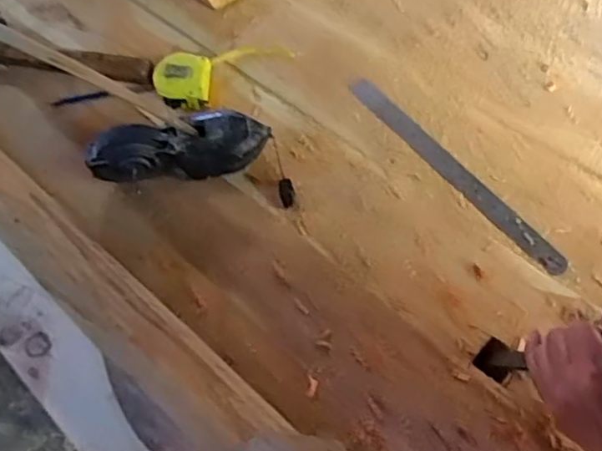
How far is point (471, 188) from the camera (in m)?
0.713
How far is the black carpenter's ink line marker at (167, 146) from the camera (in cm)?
69.0
